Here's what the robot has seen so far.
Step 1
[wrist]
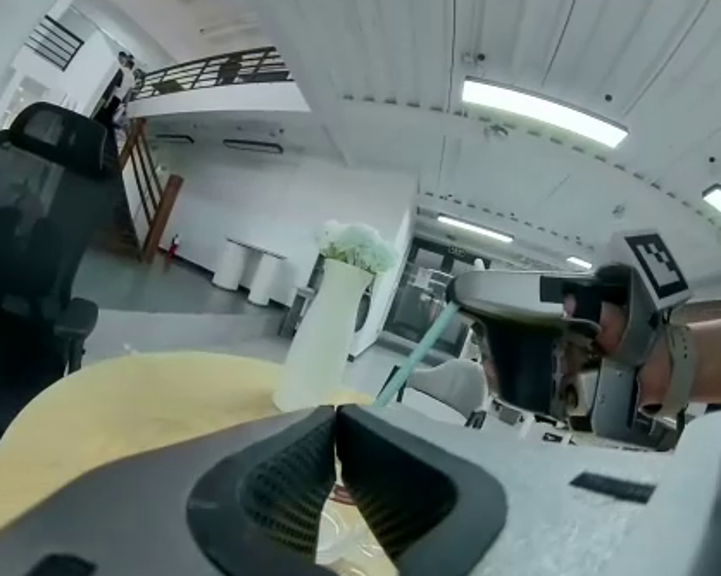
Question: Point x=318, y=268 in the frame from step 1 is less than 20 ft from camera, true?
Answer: Yes.

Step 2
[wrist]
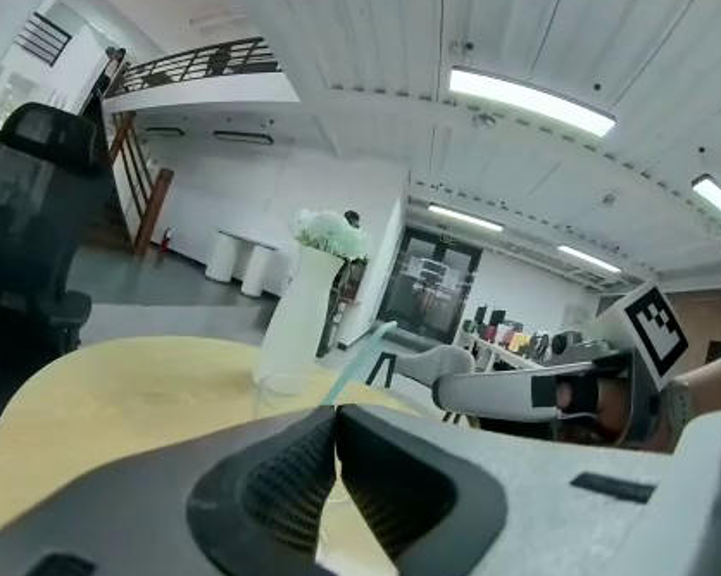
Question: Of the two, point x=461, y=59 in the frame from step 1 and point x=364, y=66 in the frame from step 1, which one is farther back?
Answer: Point x=364, y=66 in the frame from step 1.

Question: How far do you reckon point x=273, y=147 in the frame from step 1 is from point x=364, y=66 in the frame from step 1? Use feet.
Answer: Roughly 6.5 ft.

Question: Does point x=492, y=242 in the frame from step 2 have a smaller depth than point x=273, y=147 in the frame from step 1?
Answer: No.

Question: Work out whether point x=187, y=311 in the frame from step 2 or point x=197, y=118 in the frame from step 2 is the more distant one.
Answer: Point x=197, y=118 in the frame from step 2.

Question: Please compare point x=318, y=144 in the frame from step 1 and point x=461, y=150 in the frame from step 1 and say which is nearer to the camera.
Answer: Point x=461, y=150 in the frame from step 1.

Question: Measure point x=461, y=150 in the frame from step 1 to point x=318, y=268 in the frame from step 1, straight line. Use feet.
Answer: Roughly 7.9 ft.

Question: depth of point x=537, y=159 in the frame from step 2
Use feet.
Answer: Roughly 8.3 ft.

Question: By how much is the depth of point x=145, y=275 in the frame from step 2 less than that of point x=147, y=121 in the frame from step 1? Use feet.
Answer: 4.4 ft.

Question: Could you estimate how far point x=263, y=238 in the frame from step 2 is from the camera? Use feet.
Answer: Roughly 12.3 ft.

